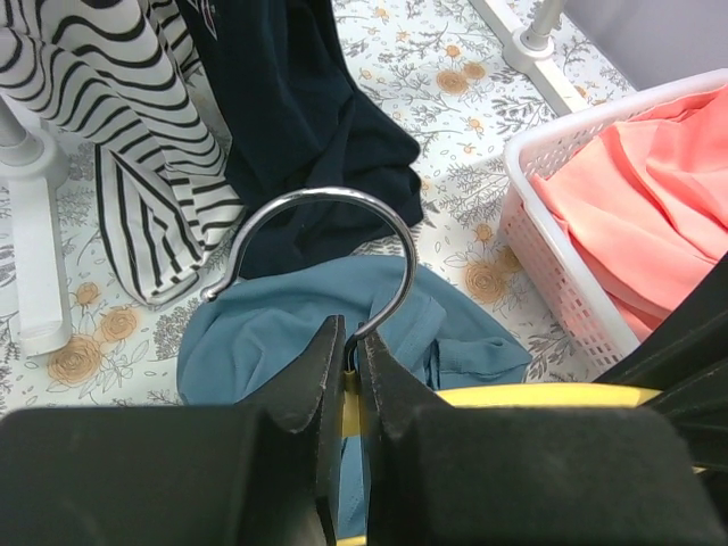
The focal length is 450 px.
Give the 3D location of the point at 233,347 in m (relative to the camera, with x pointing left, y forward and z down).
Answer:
(0.093, 0.340, 0.054)

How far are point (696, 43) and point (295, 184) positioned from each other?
0.565 meters

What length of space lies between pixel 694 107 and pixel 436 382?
401mm

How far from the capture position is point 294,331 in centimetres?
35.8

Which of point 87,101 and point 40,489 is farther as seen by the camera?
point 87,101

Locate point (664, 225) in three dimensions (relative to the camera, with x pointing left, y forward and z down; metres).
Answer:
(-0.285, 0.406, -0.047)

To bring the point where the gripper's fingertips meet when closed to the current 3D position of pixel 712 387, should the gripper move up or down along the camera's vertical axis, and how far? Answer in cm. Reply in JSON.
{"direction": "down", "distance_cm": 2.0}

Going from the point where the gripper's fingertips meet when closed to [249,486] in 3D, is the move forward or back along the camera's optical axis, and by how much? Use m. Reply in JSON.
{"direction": "back", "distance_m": 0.110}

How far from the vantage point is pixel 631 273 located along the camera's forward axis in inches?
14.03

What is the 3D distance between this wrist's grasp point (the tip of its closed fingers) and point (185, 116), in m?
0.194

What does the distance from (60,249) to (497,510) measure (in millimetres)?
440

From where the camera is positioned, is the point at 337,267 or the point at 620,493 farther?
the point at 337,267

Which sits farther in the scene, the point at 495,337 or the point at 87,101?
the point at 495,337

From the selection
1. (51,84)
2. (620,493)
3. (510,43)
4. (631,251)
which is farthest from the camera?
(510,43)

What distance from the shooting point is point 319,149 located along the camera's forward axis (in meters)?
0.370

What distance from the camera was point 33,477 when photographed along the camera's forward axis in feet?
0.101

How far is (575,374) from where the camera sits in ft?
1.367

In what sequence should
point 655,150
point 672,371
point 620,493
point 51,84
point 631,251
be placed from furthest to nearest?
point 655,150 → point 631,251 → point 51,84 → point 672,371 → point 620,493

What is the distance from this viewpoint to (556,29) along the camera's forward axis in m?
0.624

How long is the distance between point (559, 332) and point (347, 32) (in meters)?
0.431

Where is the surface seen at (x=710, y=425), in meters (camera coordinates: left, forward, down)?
(-0.130, 0.161, 0.054)

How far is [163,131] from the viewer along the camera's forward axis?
29.1 centimetres

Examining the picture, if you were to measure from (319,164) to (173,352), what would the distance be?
0.198 metres

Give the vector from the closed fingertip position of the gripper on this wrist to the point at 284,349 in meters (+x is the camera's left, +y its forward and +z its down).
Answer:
(0.054, 0.204, 0.039)

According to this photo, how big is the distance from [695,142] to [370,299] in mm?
383

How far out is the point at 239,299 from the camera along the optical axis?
36.6 centimetres

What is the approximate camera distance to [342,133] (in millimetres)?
403
